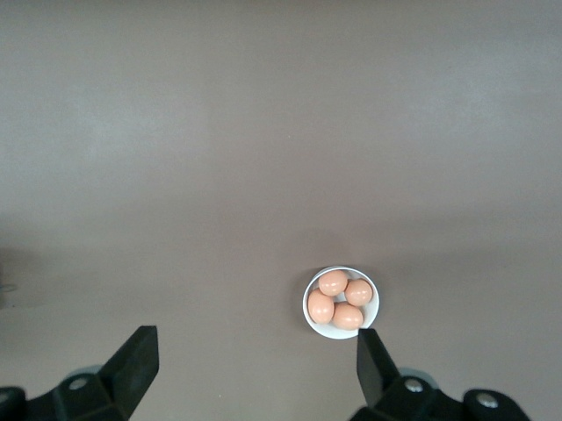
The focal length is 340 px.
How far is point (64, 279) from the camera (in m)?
0.57
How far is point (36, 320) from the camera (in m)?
0.58
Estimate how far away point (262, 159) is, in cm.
53.8
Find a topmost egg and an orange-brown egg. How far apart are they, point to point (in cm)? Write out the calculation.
Topmost egg: at (332, 282), depth ≈ 51.5 cm
Orange-brown egg: at (348, 316), depth ≈ 52.2 cm
Difference across the image ≈ 5.9 cm
Depth difference = 52.2 − 51.5 = 0.7 cm
Total distance = √(difference across the image² + depth difference²) = √(5.9² + 0.7²) = 5.9 cm
